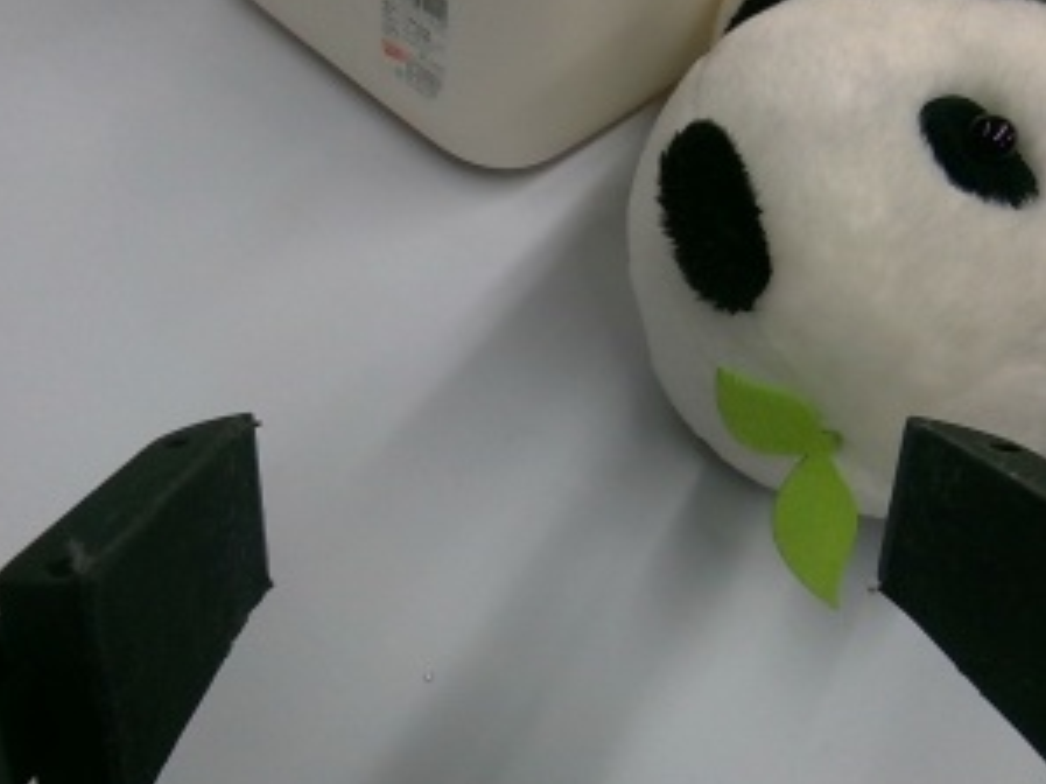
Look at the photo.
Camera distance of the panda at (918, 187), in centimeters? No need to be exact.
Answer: 15
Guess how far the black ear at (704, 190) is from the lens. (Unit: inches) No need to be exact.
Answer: 6
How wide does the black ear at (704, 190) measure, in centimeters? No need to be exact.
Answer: 2
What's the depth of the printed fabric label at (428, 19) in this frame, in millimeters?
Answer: 220
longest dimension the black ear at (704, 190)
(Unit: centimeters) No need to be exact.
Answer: 4
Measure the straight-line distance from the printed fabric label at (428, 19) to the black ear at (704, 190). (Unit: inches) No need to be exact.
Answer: 4
